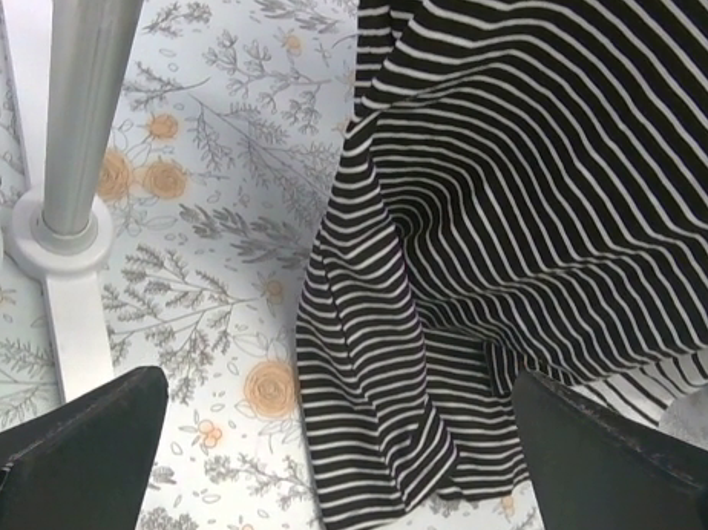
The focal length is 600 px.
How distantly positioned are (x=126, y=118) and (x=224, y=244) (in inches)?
4.20

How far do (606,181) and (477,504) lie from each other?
0.908 ft

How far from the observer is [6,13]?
0.395m

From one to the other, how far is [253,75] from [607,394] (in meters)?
0.360

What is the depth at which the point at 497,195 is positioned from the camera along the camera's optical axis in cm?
33.2

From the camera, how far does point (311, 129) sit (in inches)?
18.68

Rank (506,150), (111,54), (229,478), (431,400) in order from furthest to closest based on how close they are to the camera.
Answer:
1. (431,400)
2. (229,478)
3. (506,150)
4. (111,54)

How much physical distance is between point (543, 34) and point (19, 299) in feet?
1.039

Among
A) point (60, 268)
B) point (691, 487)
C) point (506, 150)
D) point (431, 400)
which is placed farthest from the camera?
point (431, 400)

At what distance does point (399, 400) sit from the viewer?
15.47 inches

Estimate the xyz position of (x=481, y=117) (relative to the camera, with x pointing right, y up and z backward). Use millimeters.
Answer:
(63, 72, -303)

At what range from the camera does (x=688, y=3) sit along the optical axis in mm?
226

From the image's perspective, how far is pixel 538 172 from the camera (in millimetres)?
312

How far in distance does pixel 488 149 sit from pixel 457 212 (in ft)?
0.151

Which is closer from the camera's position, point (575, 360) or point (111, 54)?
point (111, 54)

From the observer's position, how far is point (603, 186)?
0.291 m

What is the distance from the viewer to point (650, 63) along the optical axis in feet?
0.815

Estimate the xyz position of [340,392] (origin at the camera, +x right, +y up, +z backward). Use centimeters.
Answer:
(-0.9, -8.8, -40.8)

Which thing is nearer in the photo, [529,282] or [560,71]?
[560,71]

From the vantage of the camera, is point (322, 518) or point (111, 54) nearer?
point (111, 54)

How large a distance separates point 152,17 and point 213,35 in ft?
0.146

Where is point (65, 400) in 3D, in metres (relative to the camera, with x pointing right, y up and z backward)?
(-0.165, -0.077, -0.334)

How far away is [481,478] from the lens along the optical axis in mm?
442
